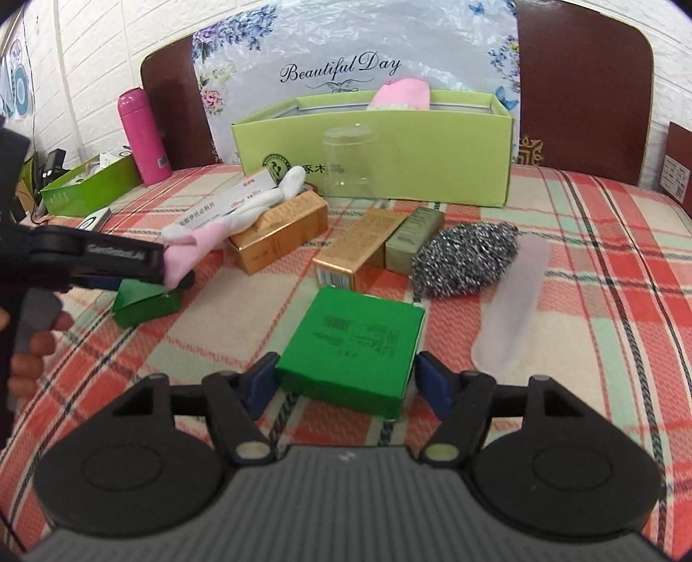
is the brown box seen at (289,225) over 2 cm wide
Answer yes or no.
Yes.
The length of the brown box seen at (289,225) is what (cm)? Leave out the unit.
8.4
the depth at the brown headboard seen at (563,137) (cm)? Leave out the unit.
32.6
